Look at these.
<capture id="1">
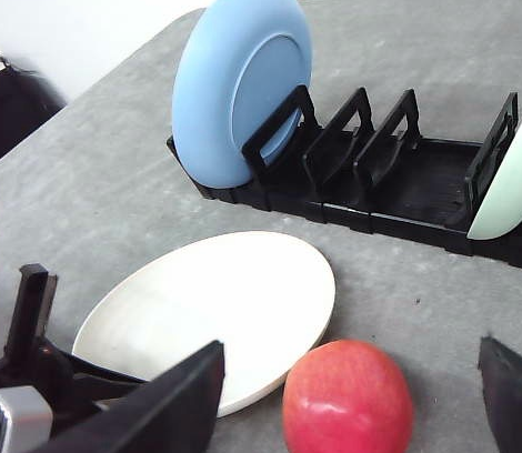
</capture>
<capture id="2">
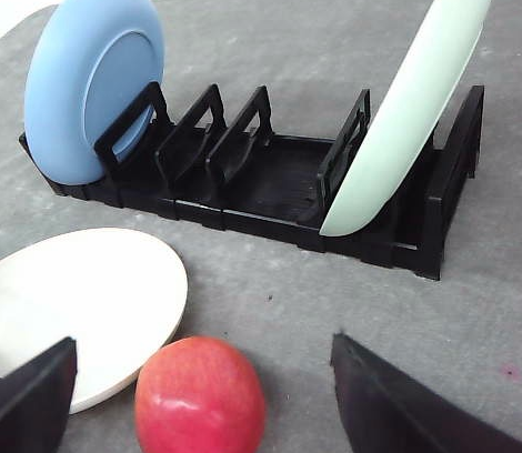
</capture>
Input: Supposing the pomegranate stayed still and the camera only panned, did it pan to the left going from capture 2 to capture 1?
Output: Yes.
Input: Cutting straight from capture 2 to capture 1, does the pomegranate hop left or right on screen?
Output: Right.
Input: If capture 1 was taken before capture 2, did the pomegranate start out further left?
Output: No.
